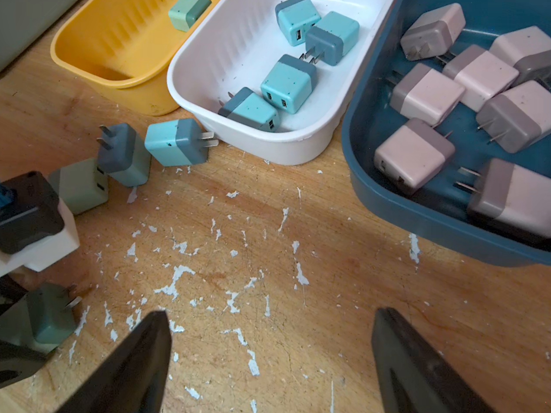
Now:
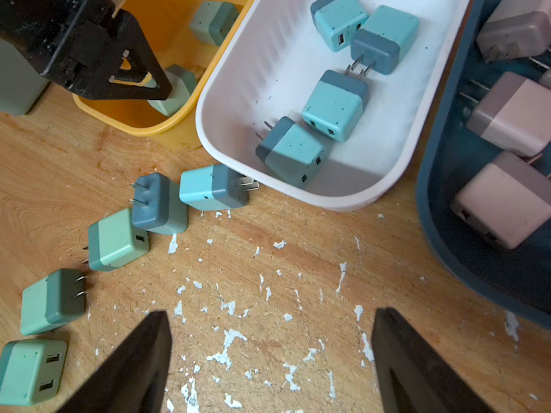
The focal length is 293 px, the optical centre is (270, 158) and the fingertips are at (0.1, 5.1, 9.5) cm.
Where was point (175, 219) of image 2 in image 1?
[138, 167]
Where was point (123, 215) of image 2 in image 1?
[87, 163]
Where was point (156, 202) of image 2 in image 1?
[122, 147]
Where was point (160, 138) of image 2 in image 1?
[130, 96]
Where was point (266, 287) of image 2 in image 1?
[217, 229]
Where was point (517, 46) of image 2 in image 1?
[427, 47]
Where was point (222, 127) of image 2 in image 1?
[190, 89]
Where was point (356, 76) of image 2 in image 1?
[307, 62]
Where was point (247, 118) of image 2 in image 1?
[213, 92]
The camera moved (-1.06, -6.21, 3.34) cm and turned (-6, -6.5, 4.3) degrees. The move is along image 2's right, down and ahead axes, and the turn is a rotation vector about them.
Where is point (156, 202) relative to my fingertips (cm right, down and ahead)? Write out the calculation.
Same point in image 1: (122, 147)
Lens distortion: small
With the camera's turn undone = (122, 147) rotated by (6, 6.5, -4.3) degrees = (159, 127)
Disparity in y = 127 - 202 = -75 px
Pixels from centre = 127 - 158 = -31 px
Depth = (focal length × move down - pixels from centre × move ahead) / disparity = (293 × (-6.21) - (-31) × 3.34) / (-75) = (-1819.53 - (-103.54)) / (-75) = -1715.99 / (-75) = 22.9 cm
Right of the camera ≈ -8.9 cm
Down from the camera ≈ 3.2 cm
From the fingertips = (right, down, depth) - fingertips = (-8.9, 3.2, 22.9) - (0.1, 5.1, 9.5) = (-9.0, -1.9, 13.4) cm
Between the fingers? no
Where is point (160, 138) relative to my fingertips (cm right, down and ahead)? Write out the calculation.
Same point in image 1: (130, 96)
Lens distortion: small
With the camera's turn undone = (130, 96) rotated by (6, 6.5, -4.3) degrees = (161, 76)
Disparity in y = 76 - 138 = -62 px
Pixels from centre = 76 - 158 = -82 px
Depth = (focal length × move down - pixels from centre × move ahead) / disparity = (293 × (-6.21) - (-82) × 3.34) / (-62) = (-1819.53 - (-273.88)) / (-62) = -1545.65 / (-62) = 24.9 cm
Right of the camera = (x - centre x) × depth / focal length = (160 - 270) × 24.9 / 293 = -9.3 cm
Down from the camera = (y - centre y) × depth / focal length = (138 - 158) × 24.9 / 293 = -1.7 cm
From the fingertips = (right, down, depth) - fingertips = (-9.3, -1.7, 24.9) - (0.1, 5.1, 9.5) = (-9.4, -6.8, 15.4) cm
Between the fingers? no
